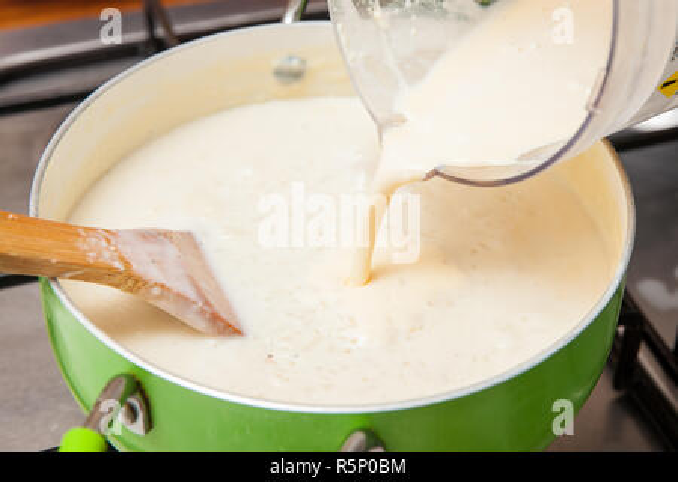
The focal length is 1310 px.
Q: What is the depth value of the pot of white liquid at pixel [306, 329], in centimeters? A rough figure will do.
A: I'd estimate 53 cm.
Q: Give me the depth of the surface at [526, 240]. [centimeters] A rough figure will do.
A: About 58 cm.
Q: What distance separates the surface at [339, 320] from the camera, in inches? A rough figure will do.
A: Estimated at 21 in.
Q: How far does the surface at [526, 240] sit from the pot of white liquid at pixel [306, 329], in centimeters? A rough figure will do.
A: About 12 cm, straight-line.
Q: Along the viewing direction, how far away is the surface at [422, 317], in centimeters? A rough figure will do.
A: The camera is 54 cm from the surface at [422, 317].
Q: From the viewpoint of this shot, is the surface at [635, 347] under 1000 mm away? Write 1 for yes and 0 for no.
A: 1
